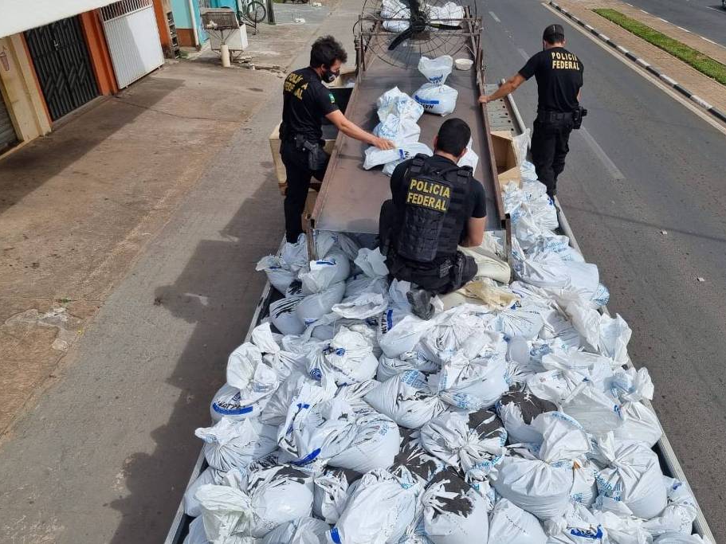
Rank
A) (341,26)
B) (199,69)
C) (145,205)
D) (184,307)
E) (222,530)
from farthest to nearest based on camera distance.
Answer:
(341,26), (199,69), (145,205), (184,307), (222,530)

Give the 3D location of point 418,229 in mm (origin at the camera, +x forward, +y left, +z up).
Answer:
(3167, -321, 242)

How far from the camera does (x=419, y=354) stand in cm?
321

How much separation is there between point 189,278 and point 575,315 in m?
3.95

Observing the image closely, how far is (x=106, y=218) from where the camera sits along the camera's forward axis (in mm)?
6895

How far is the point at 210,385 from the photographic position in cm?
456

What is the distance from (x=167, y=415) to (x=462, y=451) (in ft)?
8.45

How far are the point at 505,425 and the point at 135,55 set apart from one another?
11538 millimetres

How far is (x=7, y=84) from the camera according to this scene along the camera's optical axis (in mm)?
8301

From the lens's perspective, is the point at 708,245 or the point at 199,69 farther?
the point at 199,69

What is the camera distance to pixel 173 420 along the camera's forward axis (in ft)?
14.0

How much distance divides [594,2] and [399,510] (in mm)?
23419

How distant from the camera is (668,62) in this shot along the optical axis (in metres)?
13.2

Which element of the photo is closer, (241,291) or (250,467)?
(250,467)

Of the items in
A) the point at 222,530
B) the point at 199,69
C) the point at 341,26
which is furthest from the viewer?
the point at 341,26

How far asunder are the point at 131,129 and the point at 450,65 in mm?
6211

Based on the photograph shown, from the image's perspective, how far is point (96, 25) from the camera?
10.3 m

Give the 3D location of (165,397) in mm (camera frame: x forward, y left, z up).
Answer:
(4454, 1568, -995)

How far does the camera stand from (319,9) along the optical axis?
19.9 meters

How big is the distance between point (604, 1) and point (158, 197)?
20753mm

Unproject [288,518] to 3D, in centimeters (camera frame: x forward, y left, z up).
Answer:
(254, 34, -112)

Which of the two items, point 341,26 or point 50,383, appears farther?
point 341,26

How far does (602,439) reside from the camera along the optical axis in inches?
112
